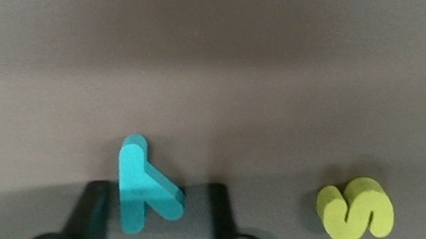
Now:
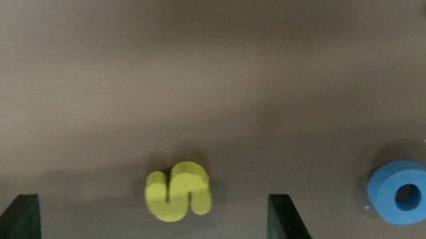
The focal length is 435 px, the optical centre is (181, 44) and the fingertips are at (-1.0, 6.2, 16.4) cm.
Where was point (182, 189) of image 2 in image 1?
[365, 207]
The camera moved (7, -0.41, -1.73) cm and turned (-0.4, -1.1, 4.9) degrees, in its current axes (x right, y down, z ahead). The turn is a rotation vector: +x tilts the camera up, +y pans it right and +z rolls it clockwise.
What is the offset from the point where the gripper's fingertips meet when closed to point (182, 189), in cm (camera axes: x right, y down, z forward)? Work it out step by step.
Match in image 1: (365, 207)
Lens distortion: small
With the camera's turn undone = (365, 207) rotated by (0.4, 1.1, -4.9) degrees = (388, 188)
Disparity in x = 388 - 182 = 206 px
Pixels from centre = 388 - 181 = 207 px
Depth = (focal length * move right - pixels from centre * move ahead) / disparity = (435 * 7 - 207 * (-1.73)) / 206 = (3045 - (-358.11)) / 206 = 3403.11 / 206 = 16.5 cm
Right of the camera = (x - centre x) * depth / focal length = (182 - 181) * 16.5 / 435 = 0.0 cm
Down from the camera = (y - centre y) * depth / focal length = (189 - 44) * 16.5 / 435 = 5.5 cm
Offset = (right, down, depth) - fingertips = (0.0, 5.5, 16.5) - (-1.0, 6.2, 16.4) = (1.0, -0.7, 0.1) cm
Would the fingertips close on that exact spot? yes
